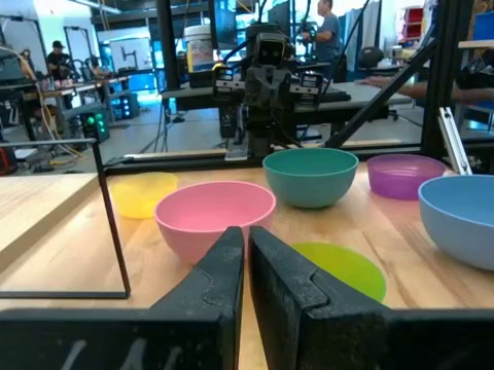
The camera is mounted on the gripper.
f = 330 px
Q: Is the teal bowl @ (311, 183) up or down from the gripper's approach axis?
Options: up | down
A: down
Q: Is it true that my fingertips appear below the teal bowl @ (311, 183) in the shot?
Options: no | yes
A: yes
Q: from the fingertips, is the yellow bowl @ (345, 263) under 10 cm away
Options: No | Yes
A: No
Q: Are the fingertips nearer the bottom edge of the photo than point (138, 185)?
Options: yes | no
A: yes
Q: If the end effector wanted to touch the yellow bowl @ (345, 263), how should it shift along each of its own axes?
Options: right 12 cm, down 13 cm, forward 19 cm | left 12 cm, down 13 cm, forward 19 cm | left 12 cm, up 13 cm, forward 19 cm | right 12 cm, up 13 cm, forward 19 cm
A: right 12 cm, down 13 cm, forward 19 cm
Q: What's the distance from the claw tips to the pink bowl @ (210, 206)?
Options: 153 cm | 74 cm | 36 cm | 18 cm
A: 36 cm
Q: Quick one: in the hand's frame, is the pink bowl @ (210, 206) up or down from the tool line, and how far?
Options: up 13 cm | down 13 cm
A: down 13 cm
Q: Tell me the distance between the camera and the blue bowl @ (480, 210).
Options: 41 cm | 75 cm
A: 41 cm
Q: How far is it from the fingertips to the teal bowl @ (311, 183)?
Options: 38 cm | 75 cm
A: 38 cm
